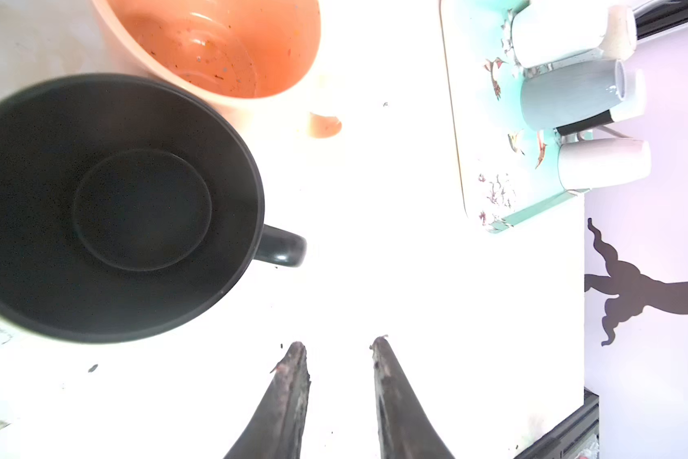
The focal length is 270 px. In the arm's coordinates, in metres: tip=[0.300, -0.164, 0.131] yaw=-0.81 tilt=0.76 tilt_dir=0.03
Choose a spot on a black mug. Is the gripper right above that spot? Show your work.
Black mug: pixel (102, 207)
Spot straight below the gripper: (243, 290)
Gap right in the image ≈ -0.079 m
Gap up in the image ≈ 0.053 m
Image right, in the arm's axes = (cos(yaw), sin(yaw)) = (cos(-0.81), sin(-0.81)) = (0.689, -0.724)
Image up, in the arm's axes = (-sin(yaw), cos(yaw)) = (0.724, 0.689)
Move = gap right · image right + gap up · image up = -0.079 · (0.689, -0.724) + 0.053 · (0.724, 0.689) = (-0.016, 0.094) m
Target = tip + move = (0.300, -0.164) + (-0.016, 0.094) = (0.284, -0.070) m
Distance to move = √((-0.016)² + 0.094²) = 0.095 m
Lined up (within 0.02 m)? 0.095 ≥ 0.02, so no
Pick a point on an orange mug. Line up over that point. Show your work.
Orange mug: pixel (212, 34)
Spot straight below the gripper: (243, 290)
Gap right in the image ≈ -0.027 m
Gap up in the image ≈ 0.165 m
Image right, in the arm's axes = (cos(yaw), sin(yaw)) = (cos(-0.81), sin(-0.81)) = (0.689, -0.724)
Image up, in the arm's axes = (-sin(yaw), cos(yaw)) = (0.724, 0.689)
Move = gap right · image right + gap up · image up = -0.027 · (0.689, -0.724) + 0.165 · (0.724, 0.689) = (0.101, 0.133) m
Target = tip + move = (0.300, -0.164) + (0.101, 0.133) = (0.401, -0.031) m
Distance to move = √(0.101² + 0.133²) = 0.167 m
Lined up already (within 0.02 m)? 0.167 ≥ 0.02, so no
